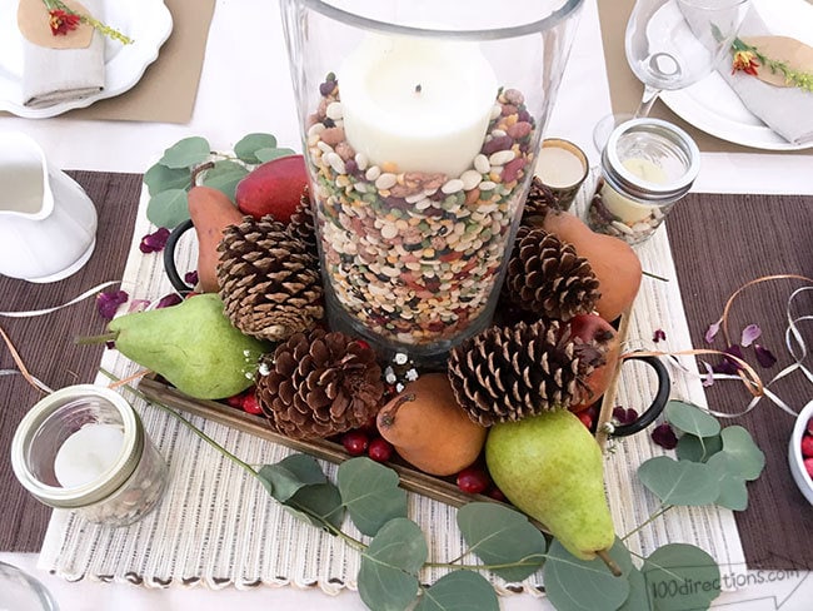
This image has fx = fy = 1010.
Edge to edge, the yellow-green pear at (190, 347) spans 5.7 centimetres.
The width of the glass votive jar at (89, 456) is 7.1 centimetres.
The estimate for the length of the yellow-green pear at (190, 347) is 8.7 centimetres.
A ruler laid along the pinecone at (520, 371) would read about 8.3 centimetres.
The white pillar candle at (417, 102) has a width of 7.2 centimetres.
